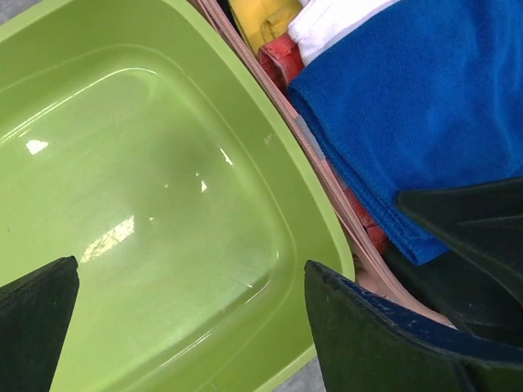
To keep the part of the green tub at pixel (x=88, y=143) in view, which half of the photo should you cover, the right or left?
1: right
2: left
1

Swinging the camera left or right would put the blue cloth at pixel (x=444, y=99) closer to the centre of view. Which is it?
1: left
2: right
2

